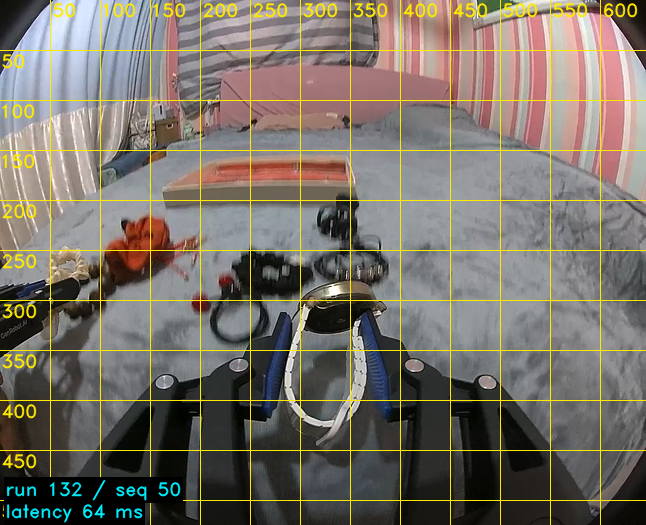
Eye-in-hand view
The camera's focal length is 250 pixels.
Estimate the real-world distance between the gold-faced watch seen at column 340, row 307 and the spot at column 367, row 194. 13.6 inches.
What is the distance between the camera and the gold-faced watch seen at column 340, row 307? 4.9 inches.
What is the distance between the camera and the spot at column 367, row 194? 17.0 inches.
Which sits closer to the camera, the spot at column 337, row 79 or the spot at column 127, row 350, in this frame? The spot at column 127, row 350.
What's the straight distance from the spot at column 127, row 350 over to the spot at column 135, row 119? 94.3 inches.
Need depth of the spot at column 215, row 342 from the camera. 6.1 inches.
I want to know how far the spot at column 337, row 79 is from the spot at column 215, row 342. 83.7 inches.
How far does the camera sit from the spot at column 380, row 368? 3.0 inches.
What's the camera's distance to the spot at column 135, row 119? 58.2 inches.
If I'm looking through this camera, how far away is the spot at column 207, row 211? 13.9 inches.
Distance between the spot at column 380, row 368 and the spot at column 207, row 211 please 14.1 inches.
